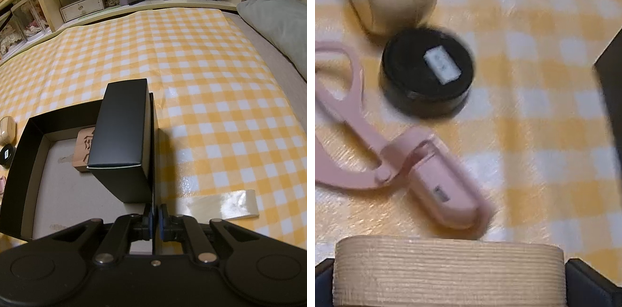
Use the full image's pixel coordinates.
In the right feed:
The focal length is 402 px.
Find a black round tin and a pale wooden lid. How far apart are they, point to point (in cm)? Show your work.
Black round tin: pixel (427, 75), depth ≈ 19.7 cm
Pale wooden lid: pixel (449, 277), depth ≈ 12.4 cm
Gap across the image ≈ 8.2 cm
Depth gap = 19.7 - 12.4 = 7.3 cm
Distance = √(gap across the image² + depth gap²) = √(8.2² + 7.3²) = 11.0 cm
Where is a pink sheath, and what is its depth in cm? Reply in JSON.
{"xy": [443, 187], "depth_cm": 16.2}
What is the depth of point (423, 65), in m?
0.20
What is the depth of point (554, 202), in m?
0.21
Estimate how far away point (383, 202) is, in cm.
18.6
